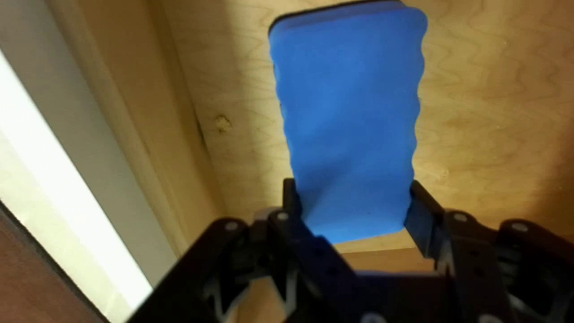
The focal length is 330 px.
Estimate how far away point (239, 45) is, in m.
0.230
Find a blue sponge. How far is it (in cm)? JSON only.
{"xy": [347, 56], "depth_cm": 12.1}
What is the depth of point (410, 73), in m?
0.125
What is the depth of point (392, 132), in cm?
13.7
